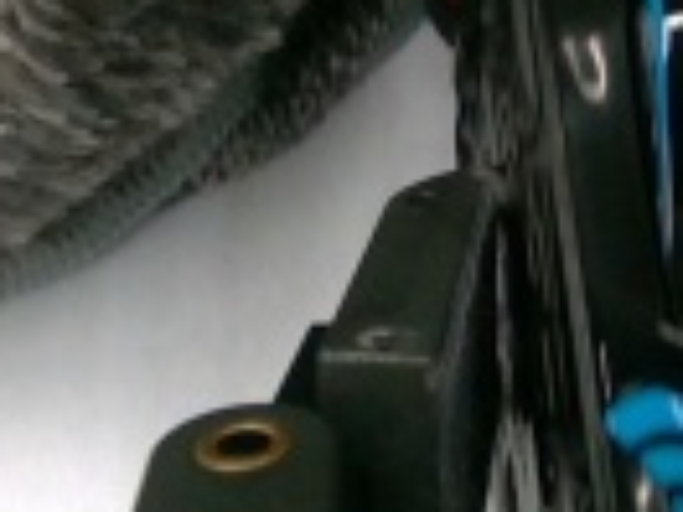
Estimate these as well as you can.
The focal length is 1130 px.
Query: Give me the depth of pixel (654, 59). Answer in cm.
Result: 7.7 cm
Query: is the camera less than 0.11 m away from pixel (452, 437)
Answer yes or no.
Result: yes
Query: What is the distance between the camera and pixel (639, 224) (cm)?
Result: 7.4 cm
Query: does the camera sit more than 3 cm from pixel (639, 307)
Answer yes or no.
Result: yes
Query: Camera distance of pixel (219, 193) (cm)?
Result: 15.4 cm
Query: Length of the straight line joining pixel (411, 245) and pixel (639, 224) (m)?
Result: 0.017 m
